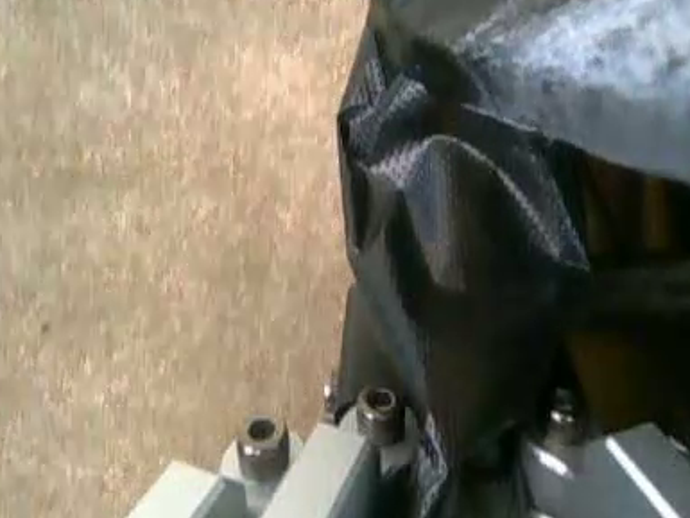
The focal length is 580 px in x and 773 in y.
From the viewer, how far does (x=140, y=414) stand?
13.02 inches

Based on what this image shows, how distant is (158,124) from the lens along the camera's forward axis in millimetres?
399

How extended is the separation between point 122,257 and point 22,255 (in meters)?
0.055

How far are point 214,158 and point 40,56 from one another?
0.413ft

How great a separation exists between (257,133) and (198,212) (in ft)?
0.201

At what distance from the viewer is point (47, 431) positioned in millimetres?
319

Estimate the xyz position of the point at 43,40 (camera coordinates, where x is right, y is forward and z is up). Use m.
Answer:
(-0.201, 0.405, 0.110)

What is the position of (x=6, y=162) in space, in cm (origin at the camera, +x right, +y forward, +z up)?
(-20.8, 37.2, 4.5)

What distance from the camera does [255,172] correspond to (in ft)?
1.309

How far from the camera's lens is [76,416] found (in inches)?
12.78

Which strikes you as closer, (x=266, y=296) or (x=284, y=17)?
(x=266, y=296)

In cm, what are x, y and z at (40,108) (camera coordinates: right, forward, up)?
(-19.6, 38.8, 7.3)

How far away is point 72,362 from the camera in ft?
1.101

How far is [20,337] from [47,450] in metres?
0.053

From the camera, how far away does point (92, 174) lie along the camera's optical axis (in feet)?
1.241

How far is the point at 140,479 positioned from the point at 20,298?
0.108 m

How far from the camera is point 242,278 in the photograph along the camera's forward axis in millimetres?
371

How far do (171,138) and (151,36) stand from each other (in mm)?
66

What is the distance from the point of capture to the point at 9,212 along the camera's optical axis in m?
0.361
